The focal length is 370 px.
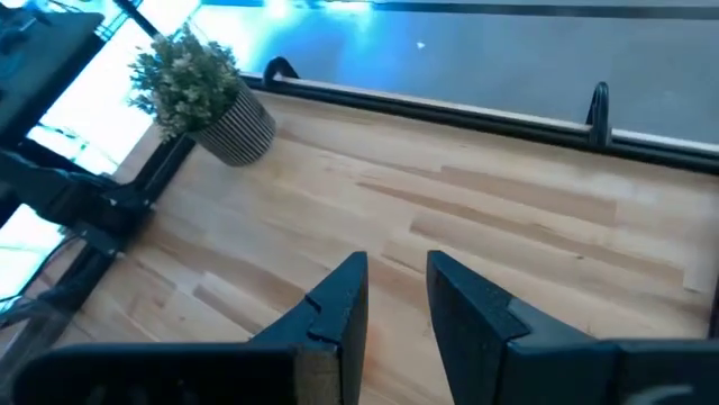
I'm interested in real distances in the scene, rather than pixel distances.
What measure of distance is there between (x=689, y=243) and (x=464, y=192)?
0.254 m

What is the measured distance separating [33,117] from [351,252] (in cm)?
85.8

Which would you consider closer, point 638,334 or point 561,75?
point 638,334

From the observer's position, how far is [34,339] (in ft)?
2.105

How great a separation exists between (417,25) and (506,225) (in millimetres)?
1822

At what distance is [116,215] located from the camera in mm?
668

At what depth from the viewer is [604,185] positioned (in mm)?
457

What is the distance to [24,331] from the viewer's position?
2.141ft

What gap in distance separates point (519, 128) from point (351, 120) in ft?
0.922

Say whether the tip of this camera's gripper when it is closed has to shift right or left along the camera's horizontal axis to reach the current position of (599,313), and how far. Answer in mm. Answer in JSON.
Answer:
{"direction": "right", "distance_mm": 245}

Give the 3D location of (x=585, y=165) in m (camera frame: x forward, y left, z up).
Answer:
(0.474, -0.285, 0.050)

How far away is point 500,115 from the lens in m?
0.540

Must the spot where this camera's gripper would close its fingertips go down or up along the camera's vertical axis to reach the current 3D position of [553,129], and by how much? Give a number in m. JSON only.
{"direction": "up", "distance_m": 0.121}

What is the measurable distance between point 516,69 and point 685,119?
0.653m

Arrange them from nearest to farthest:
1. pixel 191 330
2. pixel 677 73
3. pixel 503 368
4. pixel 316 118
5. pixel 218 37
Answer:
pixel 503 368, pixel 191 330, pixel 316 118, pixel 677 73, pixel 218 37

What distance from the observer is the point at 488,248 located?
47.1cm

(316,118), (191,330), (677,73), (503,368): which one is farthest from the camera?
(677,73)

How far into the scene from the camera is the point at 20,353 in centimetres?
63.5

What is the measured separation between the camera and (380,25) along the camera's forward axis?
6.904 ft

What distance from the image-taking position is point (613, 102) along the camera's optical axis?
139.5 cm

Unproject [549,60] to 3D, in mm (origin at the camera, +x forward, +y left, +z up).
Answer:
(1587, -798, 631)

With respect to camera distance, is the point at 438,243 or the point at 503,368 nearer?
the point at 503,368

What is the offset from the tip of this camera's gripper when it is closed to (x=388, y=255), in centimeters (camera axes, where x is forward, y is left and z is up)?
(40.3, -1.8, -5.3)

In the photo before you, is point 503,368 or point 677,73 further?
point 677,73

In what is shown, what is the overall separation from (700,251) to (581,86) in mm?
1312

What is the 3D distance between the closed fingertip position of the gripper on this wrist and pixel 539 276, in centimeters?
38.6

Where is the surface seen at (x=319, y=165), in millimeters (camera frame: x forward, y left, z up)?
(627, 82, 66)
